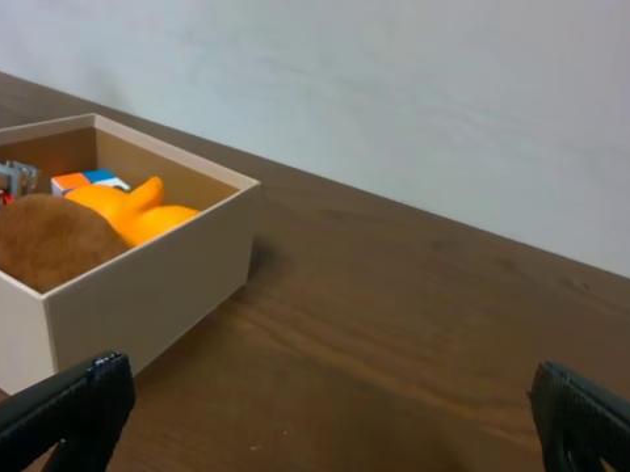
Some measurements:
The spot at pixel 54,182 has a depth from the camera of thirty-eight centimetres.
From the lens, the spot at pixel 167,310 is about twenty-nine centimetres away.
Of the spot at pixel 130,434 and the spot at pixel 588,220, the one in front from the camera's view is the spot at pixel 130,434.
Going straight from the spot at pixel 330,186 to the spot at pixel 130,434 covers forty-three centimetres.
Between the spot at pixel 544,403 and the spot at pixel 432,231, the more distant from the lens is the spot at pixel 432,231.
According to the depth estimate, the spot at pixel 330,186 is sixty-two centimetres from the camera.
